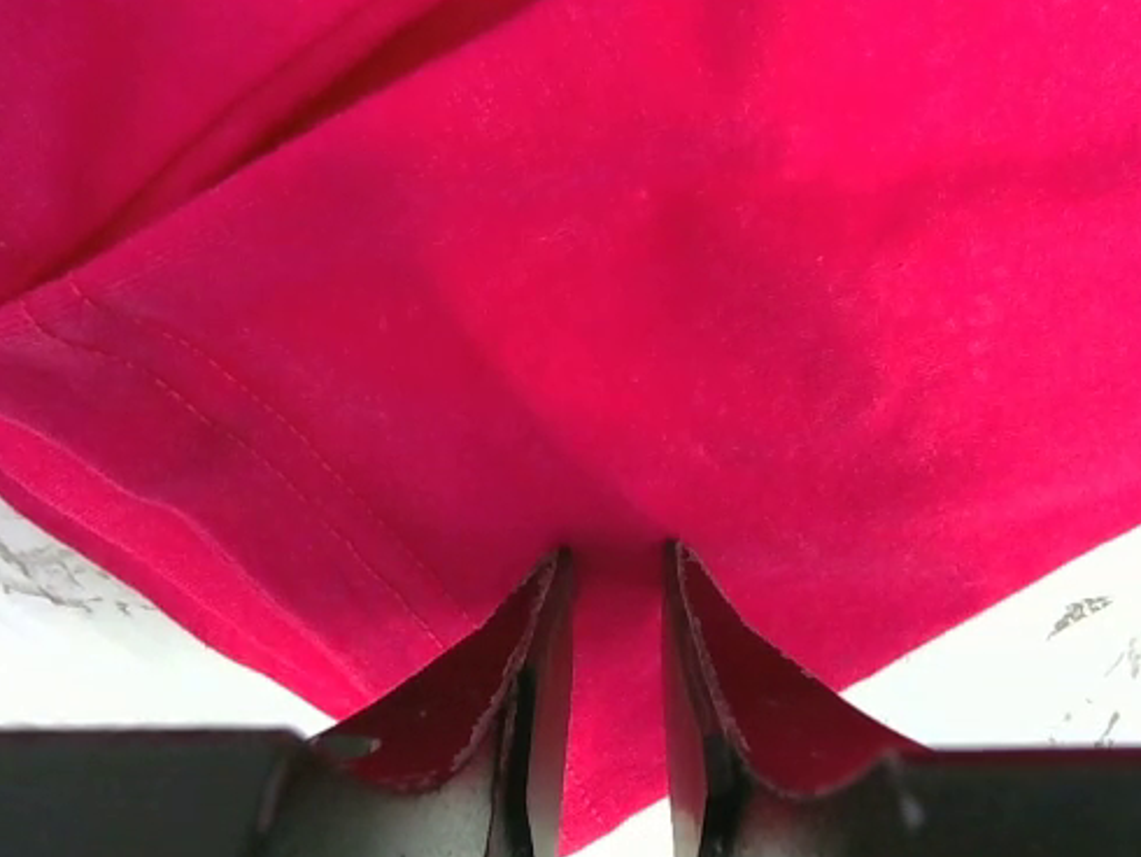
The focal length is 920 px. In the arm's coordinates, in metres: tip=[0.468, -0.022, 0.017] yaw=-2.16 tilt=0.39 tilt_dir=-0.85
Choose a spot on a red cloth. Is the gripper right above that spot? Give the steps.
Red cloth: pixel (348, 250)
Where the gripper would land: (611, 558)
Offset right in the image ~ -0.035 m
Offset up in the image ~ 0.054 m
Image right, in the arm's axes = (cos(yaw), sin(yaw)) = (cos(-2.16), sin(-2.16)) = (-0.556, -0.831)
Image up, in the arm's axes = (-sin(yaw), cos(yaw)) = (0.831, -0.556)
Move = offset right * image right + offset up * image up = -0.035 * (-0.556, -0.831) + 0.054 * (0.831, -0.556) = (0.064, -0.001) m
Target = tip + move = (0.468, -0.022) + (0.064, -0.001) = (0.532, -0.023) m
Length of the move = sqrt(0.064**2 + (-0.001)**2) = 0.064 m
Lined up (within 0.02 m)? 0.064 >= 0.02, so no
